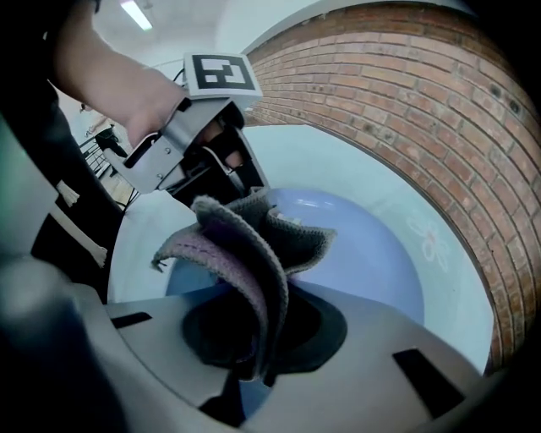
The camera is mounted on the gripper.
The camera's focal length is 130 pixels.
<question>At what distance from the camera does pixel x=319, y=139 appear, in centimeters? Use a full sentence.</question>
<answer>The depth of pixel x=319, y=139 is 43 centimeters.</answer>
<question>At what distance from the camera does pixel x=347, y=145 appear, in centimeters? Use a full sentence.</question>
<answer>The depth of pixel x=347, y=145 is 42 centimeters.</answer>
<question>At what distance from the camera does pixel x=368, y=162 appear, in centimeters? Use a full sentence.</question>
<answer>The depth of pixel x=368, y=162 is 33 centimeters.</answer>
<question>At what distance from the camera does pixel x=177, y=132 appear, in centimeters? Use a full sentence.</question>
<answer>The depth of pixel x=177, y=132 is 7 centimeters.</answer>
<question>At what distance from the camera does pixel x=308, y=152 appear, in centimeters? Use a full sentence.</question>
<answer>The depth of pixel x=308, y=152 is 33 centimeters.</answer>
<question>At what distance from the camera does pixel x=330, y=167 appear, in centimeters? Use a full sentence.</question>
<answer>The depth of pixel x=330, y=167 is 29 centimeters.</answer>
